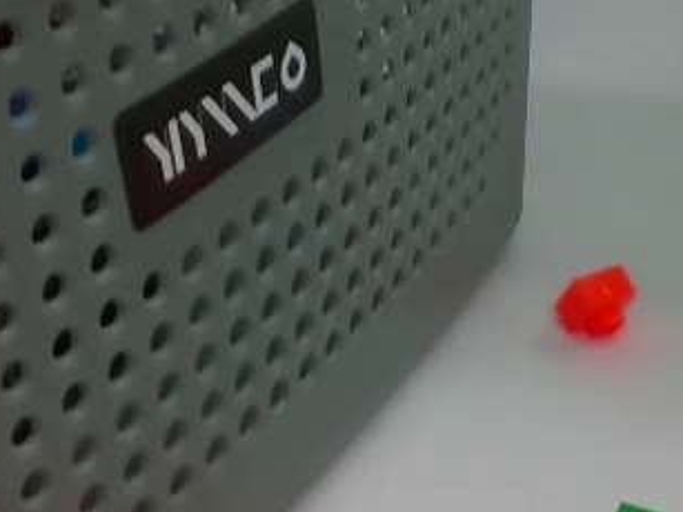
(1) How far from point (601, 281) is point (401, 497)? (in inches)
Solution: Approx. 3.4 in
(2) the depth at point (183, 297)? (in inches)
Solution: Approx. 9.4 in
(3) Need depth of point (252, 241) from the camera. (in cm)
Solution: Approx. 25.4 cm
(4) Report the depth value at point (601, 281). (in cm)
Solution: Approx. 35.3 cm
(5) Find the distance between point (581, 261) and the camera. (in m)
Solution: Approx. 0.396 m
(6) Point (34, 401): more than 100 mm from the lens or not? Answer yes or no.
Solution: Yes
